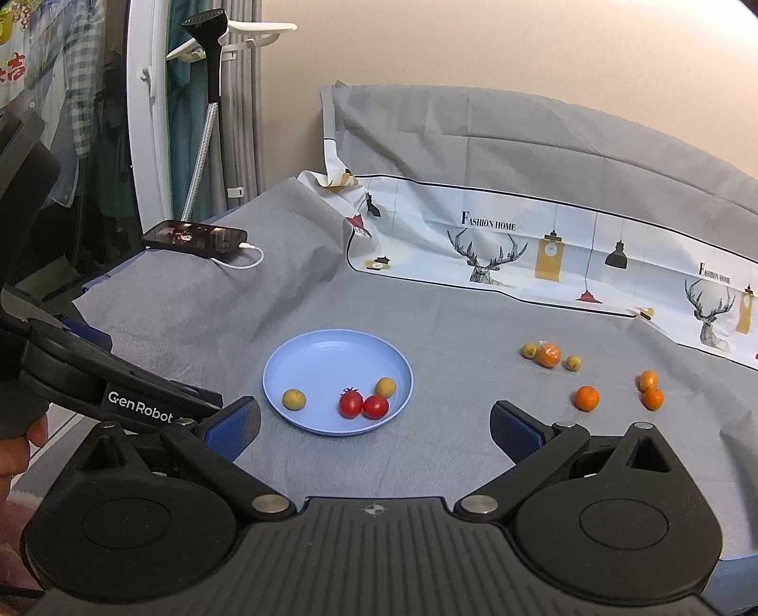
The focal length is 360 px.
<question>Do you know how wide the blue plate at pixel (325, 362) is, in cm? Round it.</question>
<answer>About 20 cm, judging by the image.</answer>
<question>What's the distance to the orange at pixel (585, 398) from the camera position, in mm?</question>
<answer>About 435 mm.</answer>
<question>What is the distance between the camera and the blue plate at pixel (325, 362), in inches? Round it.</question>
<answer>Close to 20 in.</answer>
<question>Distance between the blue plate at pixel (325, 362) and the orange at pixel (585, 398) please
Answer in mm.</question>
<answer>~382 mm</answer>
